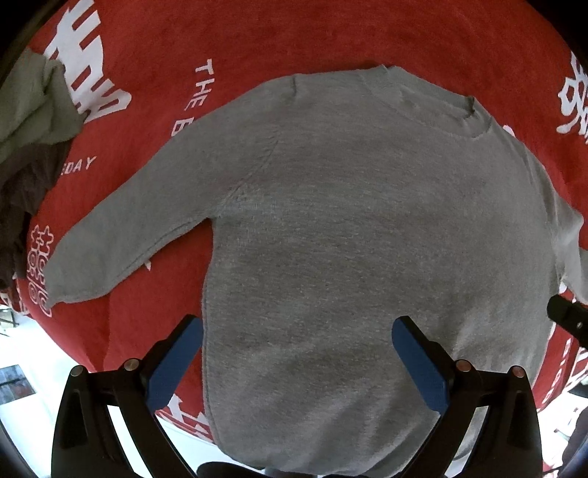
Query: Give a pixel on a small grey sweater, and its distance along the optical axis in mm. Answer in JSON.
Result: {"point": [349, 228], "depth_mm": 156}
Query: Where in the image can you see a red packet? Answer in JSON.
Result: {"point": null}
